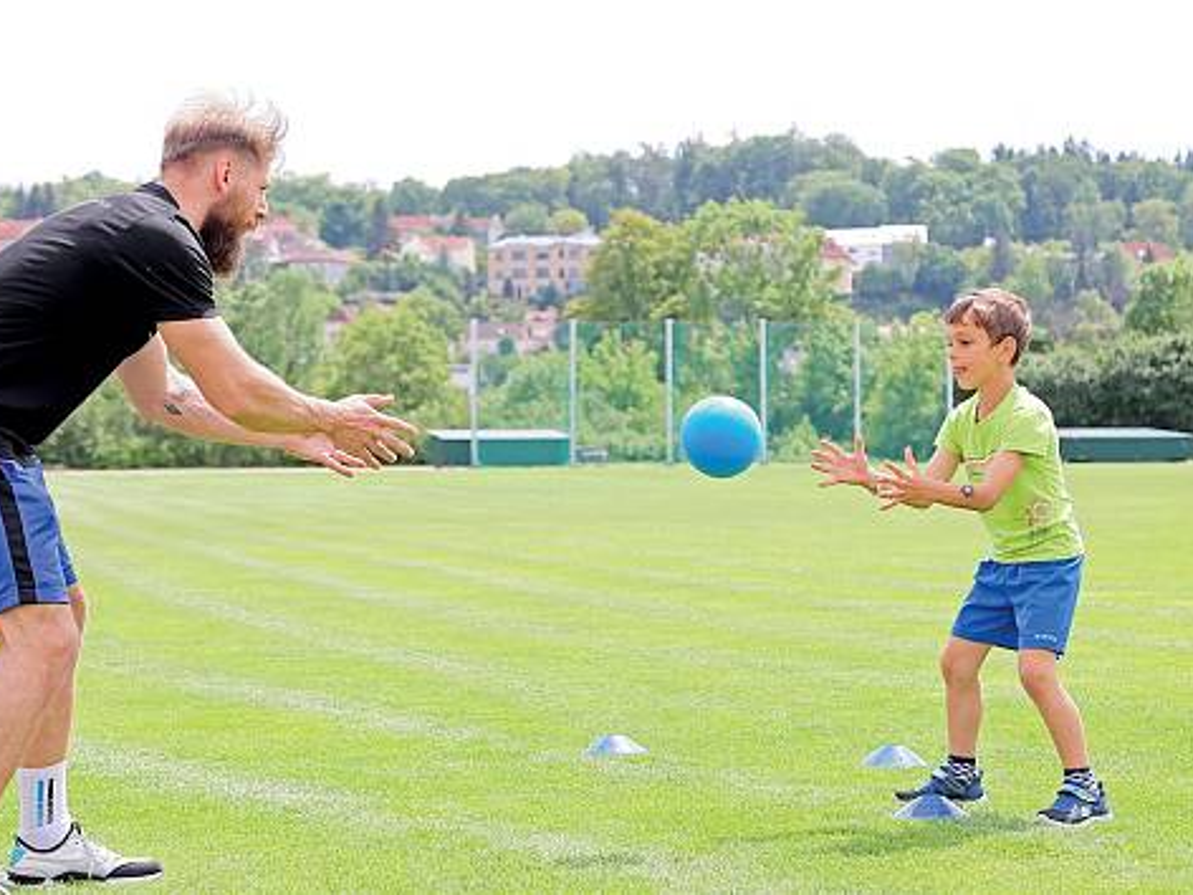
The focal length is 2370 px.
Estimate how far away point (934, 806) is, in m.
8.984
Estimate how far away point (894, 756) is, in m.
10.312
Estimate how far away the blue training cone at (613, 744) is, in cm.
1064.5
